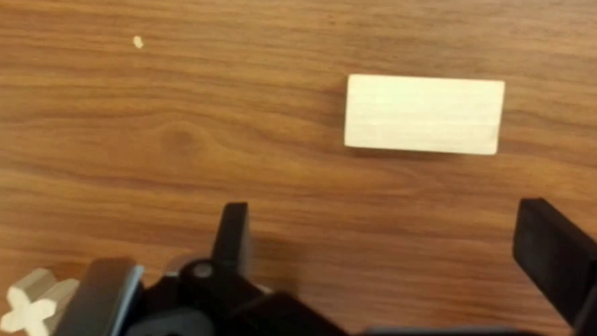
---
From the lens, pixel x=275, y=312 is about 9.2 cm away.
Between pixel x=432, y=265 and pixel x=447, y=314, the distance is 2.7 cm.
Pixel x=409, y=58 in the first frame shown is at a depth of 22.8 cm.
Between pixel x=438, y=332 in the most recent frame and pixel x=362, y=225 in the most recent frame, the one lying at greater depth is pixel x=362, y=225 in the most recent frame.
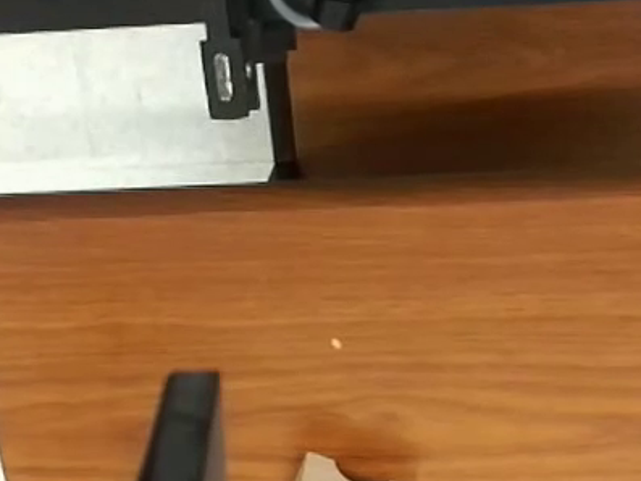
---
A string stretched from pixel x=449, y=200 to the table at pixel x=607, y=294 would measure 8.8 cm.
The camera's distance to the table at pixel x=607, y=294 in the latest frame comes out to 55.6 cm.
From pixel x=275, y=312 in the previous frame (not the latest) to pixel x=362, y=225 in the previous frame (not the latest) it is 15.8 cm.
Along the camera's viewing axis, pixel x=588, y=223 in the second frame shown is 54.3 cm out.
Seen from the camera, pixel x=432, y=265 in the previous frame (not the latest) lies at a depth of 24.6 cm.
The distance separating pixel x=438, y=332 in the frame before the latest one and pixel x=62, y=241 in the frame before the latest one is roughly 23.0 cm.
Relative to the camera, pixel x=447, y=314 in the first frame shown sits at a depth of 25.0 cm.
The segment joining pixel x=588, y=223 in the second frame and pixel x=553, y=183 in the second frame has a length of 2.5 cm.
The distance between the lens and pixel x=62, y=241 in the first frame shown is 26.6 cm.
